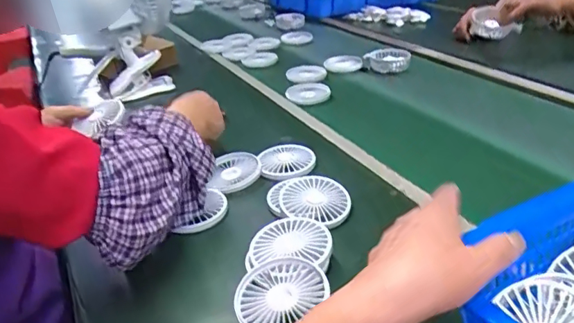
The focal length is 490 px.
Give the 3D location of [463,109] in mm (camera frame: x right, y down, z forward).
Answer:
(400, -119, 1106)

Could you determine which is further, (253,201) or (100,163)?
(253,201)

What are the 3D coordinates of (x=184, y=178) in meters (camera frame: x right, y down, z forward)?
(-0.118, 0.020, 0.563)

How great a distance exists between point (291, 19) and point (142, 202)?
1282mm

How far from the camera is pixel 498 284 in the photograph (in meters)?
0.39

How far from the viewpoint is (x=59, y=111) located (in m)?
0.74

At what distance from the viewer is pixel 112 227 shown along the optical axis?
18.29 inches

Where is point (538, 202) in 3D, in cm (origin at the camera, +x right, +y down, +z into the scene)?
(21.7, 3.5, 41.9)

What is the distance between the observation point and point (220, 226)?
623 mm

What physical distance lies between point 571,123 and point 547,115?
0.05 metres

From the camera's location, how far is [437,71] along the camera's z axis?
1.08 m

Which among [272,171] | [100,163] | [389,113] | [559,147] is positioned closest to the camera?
[100,163]

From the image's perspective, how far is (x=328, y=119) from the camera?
99.7 cm

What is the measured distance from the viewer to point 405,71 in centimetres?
110.7

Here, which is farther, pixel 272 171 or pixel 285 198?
pixel 272 171

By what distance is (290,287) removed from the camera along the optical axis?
1.570 ft

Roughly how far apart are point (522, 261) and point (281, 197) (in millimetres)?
308

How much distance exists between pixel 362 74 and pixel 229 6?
933mm

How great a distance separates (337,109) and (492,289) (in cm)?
64.5

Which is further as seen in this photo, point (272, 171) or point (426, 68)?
point (426, 68)

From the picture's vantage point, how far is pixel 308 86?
103.6 cm

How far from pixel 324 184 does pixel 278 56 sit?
725 mm

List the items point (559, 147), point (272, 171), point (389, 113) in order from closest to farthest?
1. point (272, 171)
2. point (389, 113)
3. point (559, 147)
